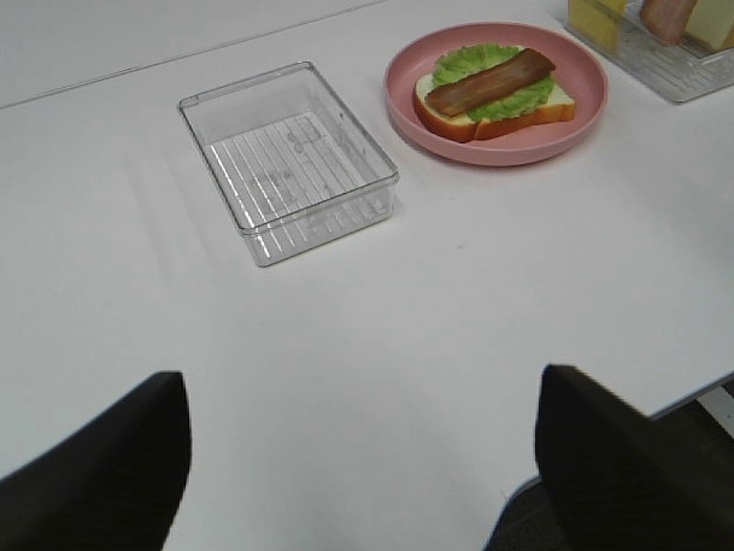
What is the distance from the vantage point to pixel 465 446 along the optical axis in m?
0.373

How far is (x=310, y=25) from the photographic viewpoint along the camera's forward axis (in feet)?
2.309

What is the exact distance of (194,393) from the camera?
1.326ft

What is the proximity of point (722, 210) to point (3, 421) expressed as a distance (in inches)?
21.92

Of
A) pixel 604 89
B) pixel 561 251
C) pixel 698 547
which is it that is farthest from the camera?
pixel 604 89

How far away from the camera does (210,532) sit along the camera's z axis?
34.8 cm

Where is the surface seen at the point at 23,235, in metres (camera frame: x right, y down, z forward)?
(-0.291, -0.034, 0.504)

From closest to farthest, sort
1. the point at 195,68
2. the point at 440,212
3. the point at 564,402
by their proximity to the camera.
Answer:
the point at 564,402 → the point at 440,212 → the point at 195,68

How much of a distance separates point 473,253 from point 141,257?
26.8 centimetres

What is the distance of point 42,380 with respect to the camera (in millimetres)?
416

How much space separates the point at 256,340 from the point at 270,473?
0.320 feet

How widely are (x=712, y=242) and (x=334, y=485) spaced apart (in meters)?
0.341

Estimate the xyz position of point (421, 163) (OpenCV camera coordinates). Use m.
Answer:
(0.050, -0.103, 0.541)

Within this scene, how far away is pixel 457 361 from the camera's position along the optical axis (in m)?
0.411

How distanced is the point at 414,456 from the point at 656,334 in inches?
7.50

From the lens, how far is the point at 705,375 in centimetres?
39.7

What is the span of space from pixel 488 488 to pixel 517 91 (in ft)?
1.184

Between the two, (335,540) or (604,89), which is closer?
(335,540)

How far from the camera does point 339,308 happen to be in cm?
44.4

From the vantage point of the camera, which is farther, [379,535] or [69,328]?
[69,328]

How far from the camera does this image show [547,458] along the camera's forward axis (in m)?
0.117

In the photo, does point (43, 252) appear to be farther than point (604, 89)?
No

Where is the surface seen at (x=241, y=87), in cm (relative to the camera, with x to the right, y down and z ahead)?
(-11.7, -17.5, 54.9)
